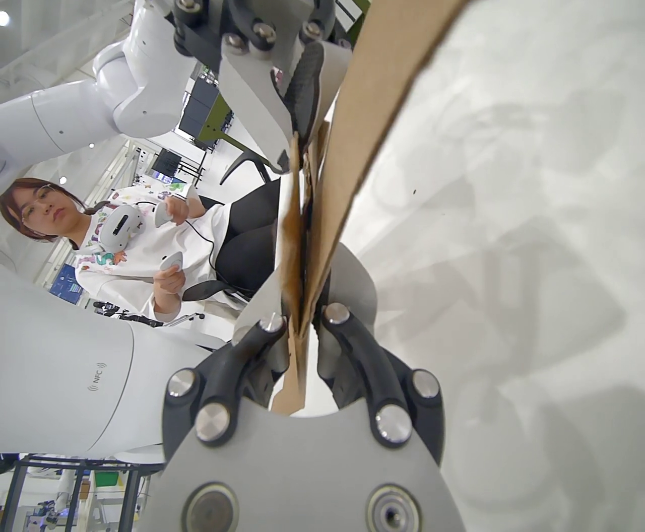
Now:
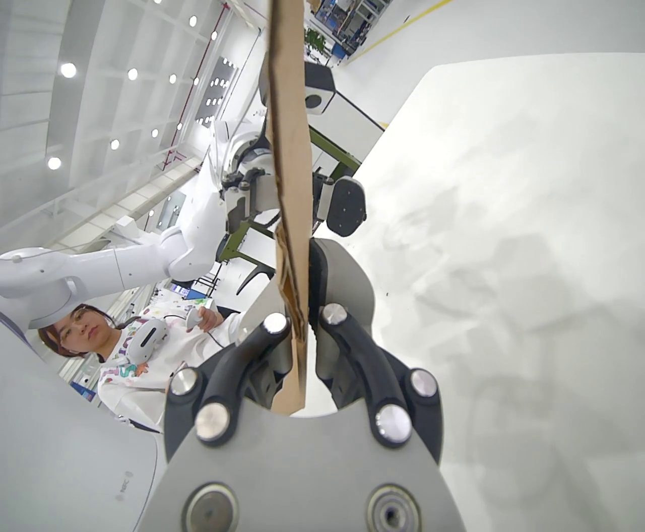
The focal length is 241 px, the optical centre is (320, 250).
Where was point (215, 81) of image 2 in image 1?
out of view
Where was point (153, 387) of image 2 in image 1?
[135, 275]
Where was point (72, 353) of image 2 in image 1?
[38, 235]
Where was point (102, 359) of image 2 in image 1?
[75, 246]
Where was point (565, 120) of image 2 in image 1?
out of view
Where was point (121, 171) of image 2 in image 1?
[79, 27]
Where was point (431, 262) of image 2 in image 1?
[491, 150]
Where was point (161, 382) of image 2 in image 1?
[142, 271]
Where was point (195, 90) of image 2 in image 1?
out of view
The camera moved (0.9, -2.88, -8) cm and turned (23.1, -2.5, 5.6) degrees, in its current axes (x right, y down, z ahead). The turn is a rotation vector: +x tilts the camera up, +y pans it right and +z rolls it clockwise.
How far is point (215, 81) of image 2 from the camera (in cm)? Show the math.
In image 1: out of view, so can't triangulate
Estimated depth ~ 491.0 cm
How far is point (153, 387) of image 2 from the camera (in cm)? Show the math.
In image 1: (135, 275)
Lens distortion: too large to triangulate
Estimated depth ~ 71.8 cm
